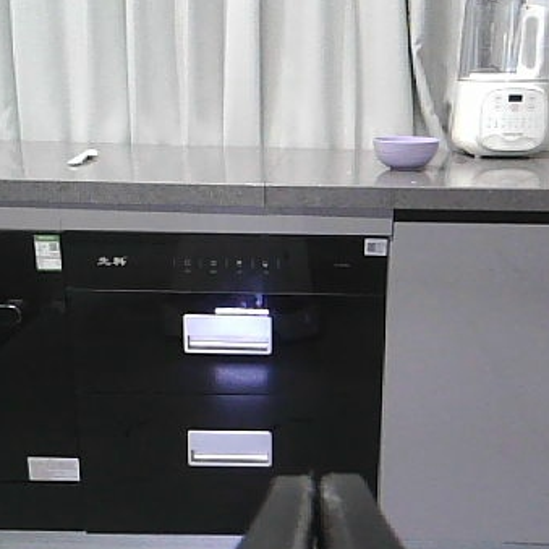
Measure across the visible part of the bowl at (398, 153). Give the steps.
Real size ≈ 11.3 cm
Opposite edges: (376, 153), (434, 153)
Size in the image = 434 - 376 = 58 px
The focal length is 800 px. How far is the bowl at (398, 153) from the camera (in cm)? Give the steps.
Distance = focal length * real size / size in the image = 800 * 11.3 / 58 = 155.9 cm
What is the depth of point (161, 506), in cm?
162.1
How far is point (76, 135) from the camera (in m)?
2.002
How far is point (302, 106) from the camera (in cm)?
196.6
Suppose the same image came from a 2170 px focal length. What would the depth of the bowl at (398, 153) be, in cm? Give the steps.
Distance = focal length * real size / size in the image = 2170 * 11.3 / 58 = 422.8 cm
